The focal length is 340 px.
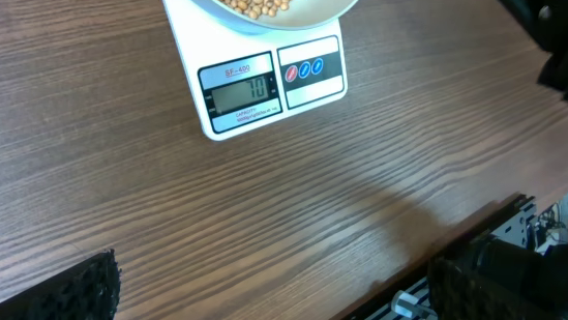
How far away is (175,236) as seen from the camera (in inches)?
11.50

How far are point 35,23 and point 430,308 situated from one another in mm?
493

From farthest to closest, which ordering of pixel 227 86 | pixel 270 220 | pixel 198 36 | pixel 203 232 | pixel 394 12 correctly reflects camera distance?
pixel 394 12 → pixel 270 220 → pixel 203 232 → pixel 227 86 → pixel 198 36

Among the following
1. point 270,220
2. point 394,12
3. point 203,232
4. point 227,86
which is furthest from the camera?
point 394,12

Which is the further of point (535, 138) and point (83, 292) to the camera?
point (535, 138)

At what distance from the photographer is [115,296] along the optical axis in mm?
95

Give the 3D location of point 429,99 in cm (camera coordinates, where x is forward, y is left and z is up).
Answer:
(41.5, -18.1, 7.5)

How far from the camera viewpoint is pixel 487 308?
74 millimetres

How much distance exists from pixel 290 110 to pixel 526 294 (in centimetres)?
33.8

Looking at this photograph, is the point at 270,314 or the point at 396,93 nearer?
the point at 270,314

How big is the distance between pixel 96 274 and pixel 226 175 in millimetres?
223

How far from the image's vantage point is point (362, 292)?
40.6 centimetres

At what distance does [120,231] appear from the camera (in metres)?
0.271

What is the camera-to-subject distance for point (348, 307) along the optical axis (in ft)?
1.307

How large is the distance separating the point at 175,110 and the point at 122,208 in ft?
0.296

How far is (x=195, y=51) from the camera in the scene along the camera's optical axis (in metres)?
0.257

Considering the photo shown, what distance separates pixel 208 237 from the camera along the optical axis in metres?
0.306

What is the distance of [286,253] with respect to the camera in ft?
1.140

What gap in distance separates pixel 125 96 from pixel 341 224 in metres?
0.252

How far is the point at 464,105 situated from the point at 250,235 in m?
0.332

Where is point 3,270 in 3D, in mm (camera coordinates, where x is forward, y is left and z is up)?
(238, 201, -79)

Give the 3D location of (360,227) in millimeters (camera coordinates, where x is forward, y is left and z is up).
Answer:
(390, -88, -78)

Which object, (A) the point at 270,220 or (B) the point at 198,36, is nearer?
(B) the point at 198,36
